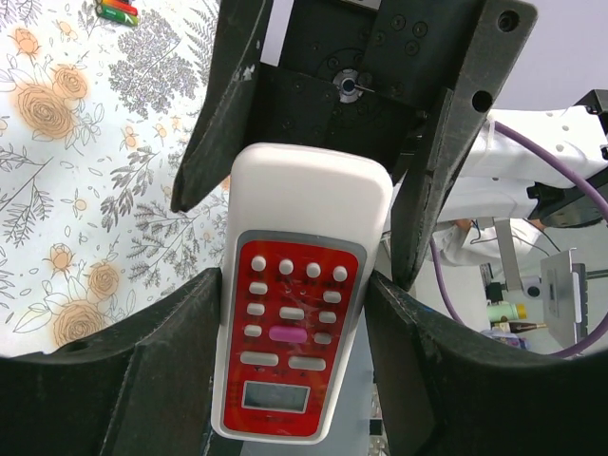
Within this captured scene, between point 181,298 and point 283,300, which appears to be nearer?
point 181,298

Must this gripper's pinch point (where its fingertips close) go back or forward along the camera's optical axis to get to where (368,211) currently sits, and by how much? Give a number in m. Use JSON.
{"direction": "back", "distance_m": 0.026}

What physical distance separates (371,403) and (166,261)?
0.60 meters

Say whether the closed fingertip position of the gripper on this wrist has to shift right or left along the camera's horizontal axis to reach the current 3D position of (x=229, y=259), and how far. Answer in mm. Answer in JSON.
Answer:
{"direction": "left", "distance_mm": 22}

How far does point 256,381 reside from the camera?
0.487ft

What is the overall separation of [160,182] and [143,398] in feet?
1.12

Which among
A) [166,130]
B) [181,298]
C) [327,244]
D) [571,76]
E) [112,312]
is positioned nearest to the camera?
[181,298]

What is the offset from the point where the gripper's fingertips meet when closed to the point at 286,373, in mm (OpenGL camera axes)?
(-3, -38, 2)

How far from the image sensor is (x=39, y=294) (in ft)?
0.85

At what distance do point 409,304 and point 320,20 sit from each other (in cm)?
13.9

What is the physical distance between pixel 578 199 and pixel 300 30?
336mm

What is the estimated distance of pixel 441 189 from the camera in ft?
0.43

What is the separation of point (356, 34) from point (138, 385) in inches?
6.68

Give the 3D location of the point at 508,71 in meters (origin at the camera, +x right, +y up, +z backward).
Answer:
(0.082, 0.062, -0.143)

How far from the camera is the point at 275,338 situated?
0.14 m

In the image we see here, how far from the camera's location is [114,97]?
0.35 metres

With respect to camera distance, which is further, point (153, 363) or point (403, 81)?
point (403, 81)

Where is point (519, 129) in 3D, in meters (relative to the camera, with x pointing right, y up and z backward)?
(0.196, 0.090, -0.325)

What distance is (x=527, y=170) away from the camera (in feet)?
1.13

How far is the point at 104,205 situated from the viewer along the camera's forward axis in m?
0.32

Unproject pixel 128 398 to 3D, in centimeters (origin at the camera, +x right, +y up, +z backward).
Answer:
(-2.9, -2.9, -6.5)

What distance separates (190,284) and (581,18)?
2.369 feet

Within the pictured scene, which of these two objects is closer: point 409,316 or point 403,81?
point 409,316

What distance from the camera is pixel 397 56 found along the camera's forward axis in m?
0.16

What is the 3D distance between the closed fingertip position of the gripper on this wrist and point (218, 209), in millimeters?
325

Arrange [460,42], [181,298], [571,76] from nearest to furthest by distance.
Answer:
[181,298] → [460,42] → [571,76]

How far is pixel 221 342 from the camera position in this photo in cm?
14.2
